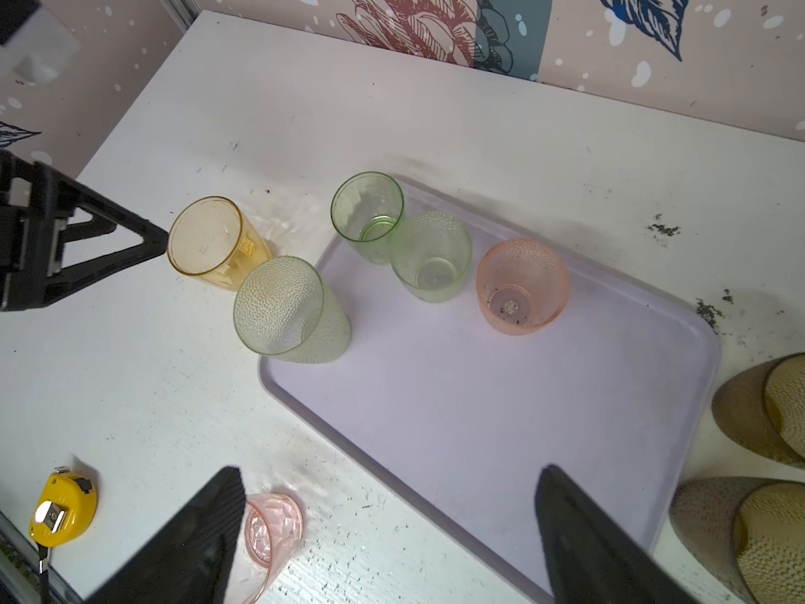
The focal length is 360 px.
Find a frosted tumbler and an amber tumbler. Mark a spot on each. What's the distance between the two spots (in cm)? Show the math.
Frosted tumbler: pixel (290, 317), depth ≈ 29.3 cm
Amber tumbler: pixel (804, 408), depth ≈ 28.2 cm
Difference in the image plane ≈ 41.0 cm
Depth difference = 29.3 − 28.2 = 1.1 cm
Straight-line distance = √(difference in the image plane² + depth difference²) = √(41.0² + 1.1²) = 41.0 cm
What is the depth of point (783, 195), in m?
0.359
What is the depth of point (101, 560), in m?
0.366
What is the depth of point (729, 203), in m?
0.366
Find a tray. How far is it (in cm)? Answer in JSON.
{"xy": [454, 404], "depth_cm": 35.0}
